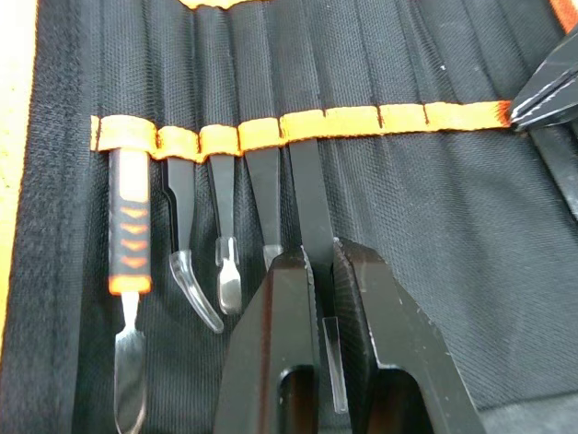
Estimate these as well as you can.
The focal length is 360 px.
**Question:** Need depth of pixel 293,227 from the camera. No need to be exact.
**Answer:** 0.10m

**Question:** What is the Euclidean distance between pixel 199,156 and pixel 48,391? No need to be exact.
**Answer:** 0.07m

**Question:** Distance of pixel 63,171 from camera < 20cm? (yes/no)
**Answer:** yes

